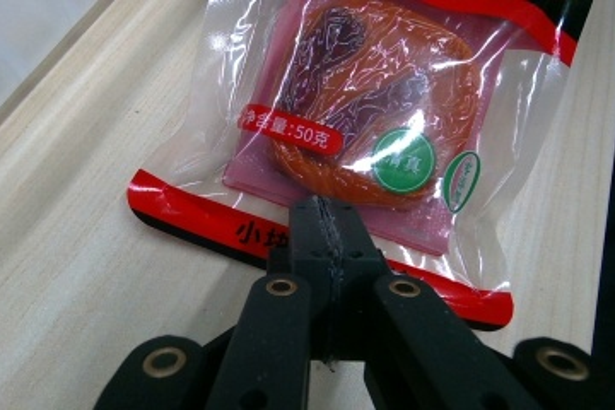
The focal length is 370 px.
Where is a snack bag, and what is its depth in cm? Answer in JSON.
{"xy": [373, 103], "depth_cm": 8.9}
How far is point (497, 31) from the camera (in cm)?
9.3
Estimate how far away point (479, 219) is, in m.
0.12
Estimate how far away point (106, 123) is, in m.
0.12
